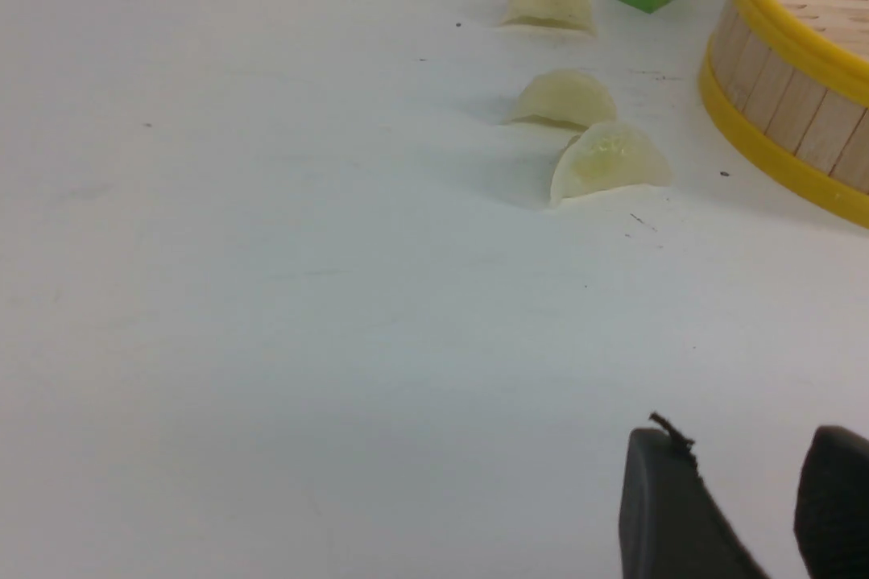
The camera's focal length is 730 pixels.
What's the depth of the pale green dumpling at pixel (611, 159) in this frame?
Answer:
13.7 inches.
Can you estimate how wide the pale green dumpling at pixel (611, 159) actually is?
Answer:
1.2 inches.
